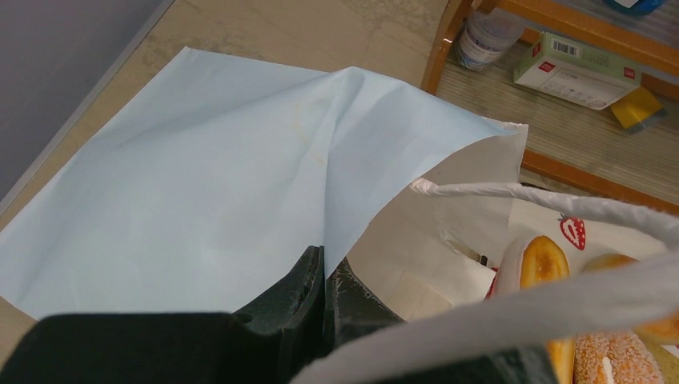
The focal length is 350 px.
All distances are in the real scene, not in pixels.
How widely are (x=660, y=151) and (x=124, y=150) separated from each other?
23.56 inches

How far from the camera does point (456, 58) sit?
0.41 meters

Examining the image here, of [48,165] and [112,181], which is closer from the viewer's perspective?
[112,181]

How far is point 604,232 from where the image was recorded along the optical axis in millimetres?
388

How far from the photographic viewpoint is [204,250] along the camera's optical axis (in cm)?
24.3

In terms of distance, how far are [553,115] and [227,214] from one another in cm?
40.6

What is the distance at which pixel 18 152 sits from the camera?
1.101 feet

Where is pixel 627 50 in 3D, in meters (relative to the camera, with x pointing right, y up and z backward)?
(0.219, 0.113, -0.264)

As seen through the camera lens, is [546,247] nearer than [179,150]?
No

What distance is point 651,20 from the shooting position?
279 mm

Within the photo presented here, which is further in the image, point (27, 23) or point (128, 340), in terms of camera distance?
point (27, 23)

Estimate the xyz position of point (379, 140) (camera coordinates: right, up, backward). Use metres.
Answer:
(0.015, 0.024, -0.149)

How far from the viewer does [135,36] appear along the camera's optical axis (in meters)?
0.39

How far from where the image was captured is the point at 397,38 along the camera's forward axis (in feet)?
1.40

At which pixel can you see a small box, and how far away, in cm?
(572, 68), 36.5 cm

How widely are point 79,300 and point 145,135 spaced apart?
0.424 ft

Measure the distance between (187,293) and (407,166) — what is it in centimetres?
18.8

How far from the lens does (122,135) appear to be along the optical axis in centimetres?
27.9
